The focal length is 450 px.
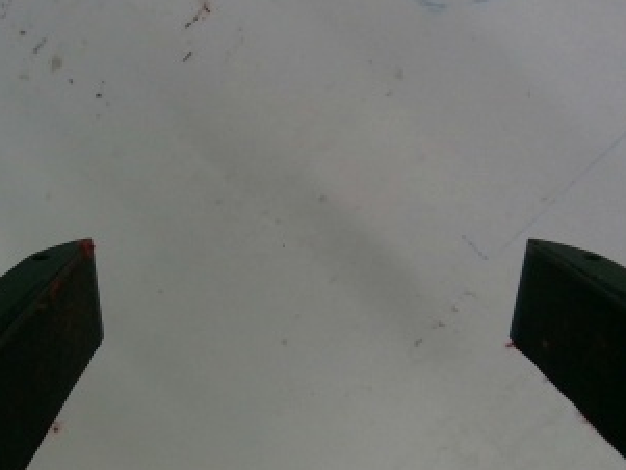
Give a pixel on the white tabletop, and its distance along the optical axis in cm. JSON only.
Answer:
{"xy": [271, 159], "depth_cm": 25.7}

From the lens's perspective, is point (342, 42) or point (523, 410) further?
point (523, 410)

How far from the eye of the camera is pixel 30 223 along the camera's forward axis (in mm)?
268

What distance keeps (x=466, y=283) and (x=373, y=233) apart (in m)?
0.060

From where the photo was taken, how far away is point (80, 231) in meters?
0.268

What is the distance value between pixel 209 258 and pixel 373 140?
4.63 inches

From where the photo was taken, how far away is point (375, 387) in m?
0.282

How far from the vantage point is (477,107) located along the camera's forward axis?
0.249 meters

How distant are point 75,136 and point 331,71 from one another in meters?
0.155

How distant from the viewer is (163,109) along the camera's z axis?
0.253m

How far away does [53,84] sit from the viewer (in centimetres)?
25.1

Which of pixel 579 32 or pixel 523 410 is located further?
pixel 523 410

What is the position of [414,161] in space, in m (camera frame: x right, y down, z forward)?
(0.055, -0.041, 0.255)

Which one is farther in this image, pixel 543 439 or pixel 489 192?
pixel 543 439

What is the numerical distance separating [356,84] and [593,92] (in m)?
0.120

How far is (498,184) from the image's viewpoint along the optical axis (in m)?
0.257

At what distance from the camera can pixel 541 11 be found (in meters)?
0.239

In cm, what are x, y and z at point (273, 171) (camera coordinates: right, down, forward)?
(-2.3, -3.6, 25.8)
